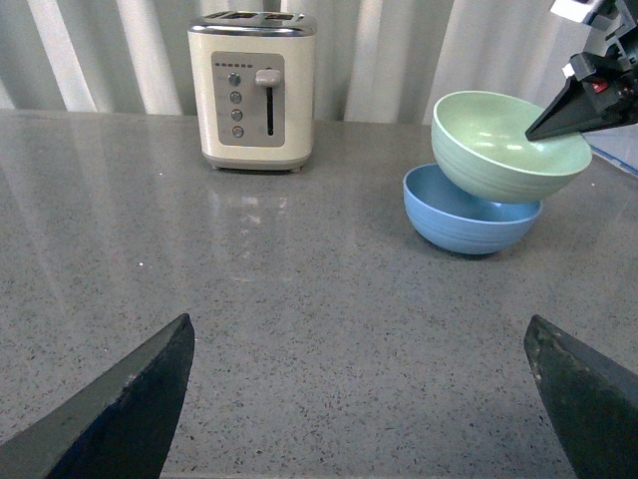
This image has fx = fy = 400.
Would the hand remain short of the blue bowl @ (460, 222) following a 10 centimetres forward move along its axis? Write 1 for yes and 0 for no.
1

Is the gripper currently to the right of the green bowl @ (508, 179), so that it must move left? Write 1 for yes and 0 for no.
0

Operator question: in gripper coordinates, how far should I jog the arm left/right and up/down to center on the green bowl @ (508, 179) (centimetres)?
14.6 centimetres right; 4.5 centimetres down.

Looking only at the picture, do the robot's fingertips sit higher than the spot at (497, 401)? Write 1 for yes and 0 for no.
1.

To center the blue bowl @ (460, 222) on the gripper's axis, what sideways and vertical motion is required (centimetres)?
11.4 centimetres right; 8.5 centimetres down.

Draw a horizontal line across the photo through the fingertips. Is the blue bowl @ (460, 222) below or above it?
Above.

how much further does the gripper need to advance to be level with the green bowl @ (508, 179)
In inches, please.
Roughly 8.9 inches.

